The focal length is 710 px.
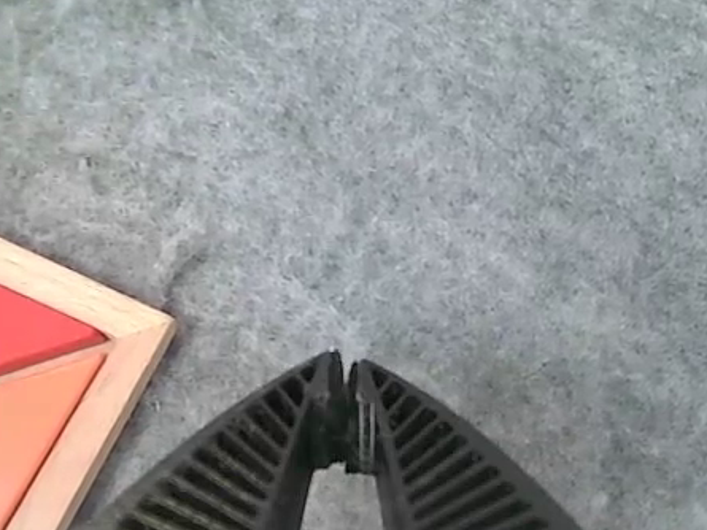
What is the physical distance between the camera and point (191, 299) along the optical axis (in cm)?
18.8

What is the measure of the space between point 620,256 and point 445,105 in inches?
2.73

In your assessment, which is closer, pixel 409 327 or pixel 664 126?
pixel 409 327

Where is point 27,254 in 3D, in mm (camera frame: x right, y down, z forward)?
(-80, -3, 183)

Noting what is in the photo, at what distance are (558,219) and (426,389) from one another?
0.066 m

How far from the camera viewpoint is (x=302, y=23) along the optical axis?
22.1 centimetres

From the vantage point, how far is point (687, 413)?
0.635ft

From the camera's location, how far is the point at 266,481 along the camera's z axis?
10.5 cm

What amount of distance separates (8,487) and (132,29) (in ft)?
0.420

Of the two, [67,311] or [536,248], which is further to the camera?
[536,248]

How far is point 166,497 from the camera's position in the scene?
3.77 inches

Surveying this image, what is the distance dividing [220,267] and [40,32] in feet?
0.285

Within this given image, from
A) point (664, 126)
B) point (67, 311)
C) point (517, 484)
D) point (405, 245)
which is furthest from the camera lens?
point (664, 126)

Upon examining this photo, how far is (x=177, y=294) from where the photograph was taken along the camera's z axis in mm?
188

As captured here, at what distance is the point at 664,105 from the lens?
22.7cm

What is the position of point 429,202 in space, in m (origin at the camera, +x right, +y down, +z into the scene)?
(0.022, -0.018, 0.206)

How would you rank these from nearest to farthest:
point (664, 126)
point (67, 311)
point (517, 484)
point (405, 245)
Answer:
point (517, 484)
point (67, 311)
point (405, 245)
point (664, 126)

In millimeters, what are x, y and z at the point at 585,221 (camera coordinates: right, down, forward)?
(69, -13, 210)

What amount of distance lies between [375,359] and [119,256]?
72mm

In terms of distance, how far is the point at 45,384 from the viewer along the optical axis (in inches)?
6.84

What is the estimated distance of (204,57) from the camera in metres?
0.213

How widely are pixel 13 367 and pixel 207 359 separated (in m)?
0.044
